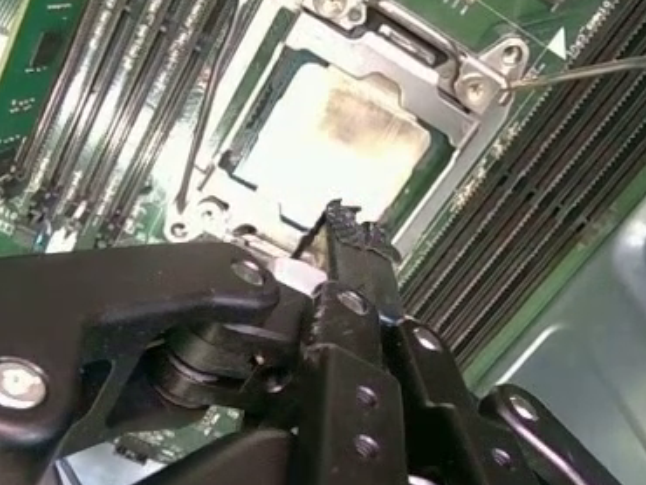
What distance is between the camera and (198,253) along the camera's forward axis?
0.362 feet

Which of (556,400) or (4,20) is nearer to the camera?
(4,20)

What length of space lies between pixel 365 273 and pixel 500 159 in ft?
0.273

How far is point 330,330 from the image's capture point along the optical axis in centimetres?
11.4

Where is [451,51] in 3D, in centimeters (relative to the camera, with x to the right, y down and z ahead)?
(3.4, -5.1, 19.2)

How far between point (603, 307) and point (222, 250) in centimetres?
14.2

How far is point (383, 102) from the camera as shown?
0.635ft

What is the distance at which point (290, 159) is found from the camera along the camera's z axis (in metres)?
0.199

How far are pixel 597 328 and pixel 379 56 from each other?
0.104 m

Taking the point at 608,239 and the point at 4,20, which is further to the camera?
the point at 608,239

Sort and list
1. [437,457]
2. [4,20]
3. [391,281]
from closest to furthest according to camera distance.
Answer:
1. [437,457]
2. [391,281]
3. [4,20]

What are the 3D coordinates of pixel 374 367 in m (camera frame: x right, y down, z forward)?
(0.008, 0.018, 0.101)

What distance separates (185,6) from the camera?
185 millimetres

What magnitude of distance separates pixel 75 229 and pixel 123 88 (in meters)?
0.043

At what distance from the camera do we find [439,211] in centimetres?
21.5

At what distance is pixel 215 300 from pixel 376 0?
0.111 meters

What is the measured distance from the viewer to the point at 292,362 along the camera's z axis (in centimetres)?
11.2

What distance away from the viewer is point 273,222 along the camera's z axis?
20.9 cm

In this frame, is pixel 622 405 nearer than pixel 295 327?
No

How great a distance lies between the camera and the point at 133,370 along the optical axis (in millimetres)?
105

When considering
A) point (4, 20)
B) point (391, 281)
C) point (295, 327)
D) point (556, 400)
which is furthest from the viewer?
point (556, 400)

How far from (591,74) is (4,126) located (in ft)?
0.515

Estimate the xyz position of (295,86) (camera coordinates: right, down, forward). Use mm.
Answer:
(-7, -42, 190)
